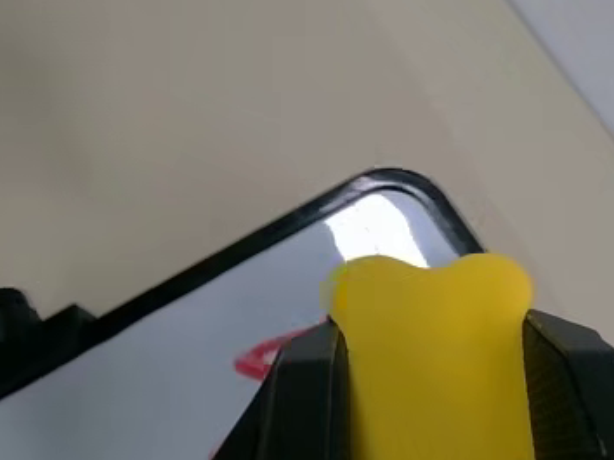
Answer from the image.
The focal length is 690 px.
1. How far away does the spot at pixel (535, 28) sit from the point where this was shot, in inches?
Roughly 19.9 in.
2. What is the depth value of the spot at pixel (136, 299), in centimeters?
Roughly 13.1 cm.
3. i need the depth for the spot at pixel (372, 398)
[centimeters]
Roughly 8.8 cm.
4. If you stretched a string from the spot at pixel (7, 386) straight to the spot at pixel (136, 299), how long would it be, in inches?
Roughly 1.0 in.
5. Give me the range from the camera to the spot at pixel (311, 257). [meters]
Roughly 0.131 m.
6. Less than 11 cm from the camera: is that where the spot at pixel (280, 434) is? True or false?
True.
